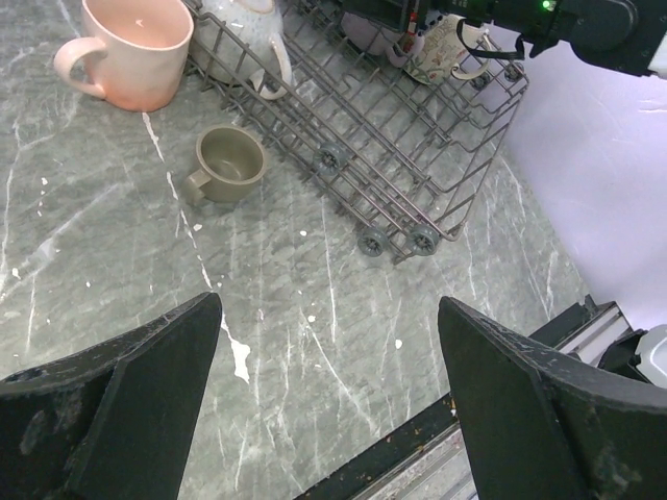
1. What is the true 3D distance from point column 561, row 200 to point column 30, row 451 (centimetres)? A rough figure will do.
about 83 centimetres
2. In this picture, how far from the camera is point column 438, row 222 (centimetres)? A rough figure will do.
about 51 centimetres
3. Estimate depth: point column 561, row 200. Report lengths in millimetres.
about 734 millimetres
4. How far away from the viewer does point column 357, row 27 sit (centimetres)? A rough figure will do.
about 60 centimetres
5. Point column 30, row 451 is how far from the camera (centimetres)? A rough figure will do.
about 6 centimetres
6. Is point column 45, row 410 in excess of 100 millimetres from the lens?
nope
